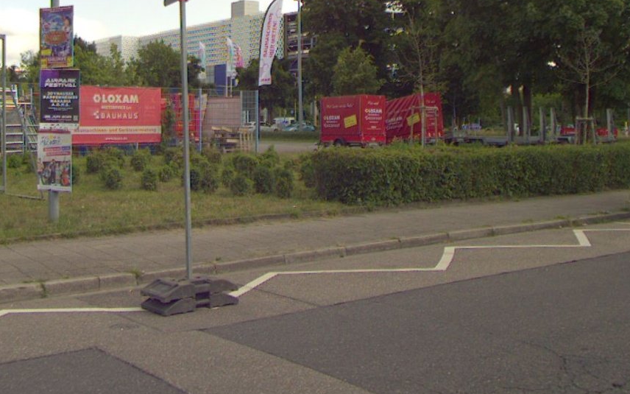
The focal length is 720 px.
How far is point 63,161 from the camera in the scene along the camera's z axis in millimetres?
9759

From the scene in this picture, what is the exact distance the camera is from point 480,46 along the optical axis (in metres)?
36.1

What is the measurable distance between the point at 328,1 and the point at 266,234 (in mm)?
68514

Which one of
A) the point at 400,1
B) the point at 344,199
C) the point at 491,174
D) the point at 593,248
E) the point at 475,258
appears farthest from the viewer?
the point at 400,1

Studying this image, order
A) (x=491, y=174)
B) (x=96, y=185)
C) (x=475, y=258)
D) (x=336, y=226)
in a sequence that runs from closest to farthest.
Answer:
(x=475, y=258) < (x=336, y=226) < (x=96, y=185) < (x=491, y=174)

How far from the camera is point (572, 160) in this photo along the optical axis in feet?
56.2

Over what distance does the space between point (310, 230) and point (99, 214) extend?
9.50ft

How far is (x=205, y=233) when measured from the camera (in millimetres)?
9447

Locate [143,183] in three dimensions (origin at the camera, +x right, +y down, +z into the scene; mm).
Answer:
(-3399, -230, 14222)

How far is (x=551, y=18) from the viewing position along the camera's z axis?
98.4ft

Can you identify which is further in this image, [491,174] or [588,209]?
[491,174]

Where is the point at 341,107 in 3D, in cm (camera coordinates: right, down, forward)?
(106, -367, 3137)

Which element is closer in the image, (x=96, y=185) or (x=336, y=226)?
(x=336, y=226)

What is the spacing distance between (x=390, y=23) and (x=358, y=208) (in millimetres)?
69407

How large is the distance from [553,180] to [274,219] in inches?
326

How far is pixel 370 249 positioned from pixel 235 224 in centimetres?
199

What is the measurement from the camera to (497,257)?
340 inches

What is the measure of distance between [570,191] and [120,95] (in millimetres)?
13198

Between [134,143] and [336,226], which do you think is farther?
[134,143]

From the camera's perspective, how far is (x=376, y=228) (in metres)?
10.4

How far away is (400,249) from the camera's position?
9434mm

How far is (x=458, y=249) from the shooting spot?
9.37 meters

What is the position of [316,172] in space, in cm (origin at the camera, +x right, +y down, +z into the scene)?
(-1, -43, 1326)
